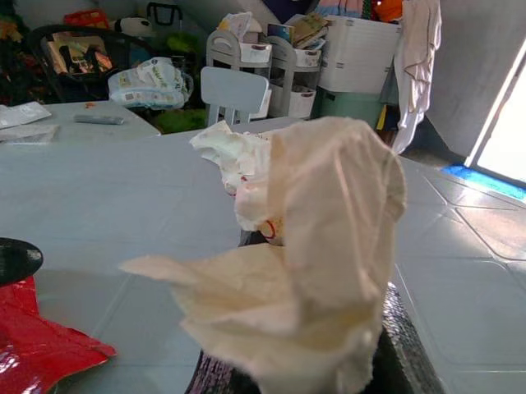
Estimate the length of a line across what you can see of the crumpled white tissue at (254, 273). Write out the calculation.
Real size ≈ 5.2 cm
Edge pixels: (237, 366), (283, 128)
Apparent size = √((283 - 237)² + (366 - 128)²) = 242 px
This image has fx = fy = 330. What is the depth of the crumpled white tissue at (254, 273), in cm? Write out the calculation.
Distance from the camera = focal length · real size / apparent size = 330 · 5.2 / 242 = 7.1 cm
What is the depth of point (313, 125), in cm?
7.8
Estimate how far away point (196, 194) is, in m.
0.366
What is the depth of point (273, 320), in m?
0.066
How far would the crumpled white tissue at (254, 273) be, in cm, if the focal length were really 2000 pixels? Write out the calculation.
Distance from the camera = focal length · real size / apparent size = 2000 · 5.2 / 242 = 43.0 cm
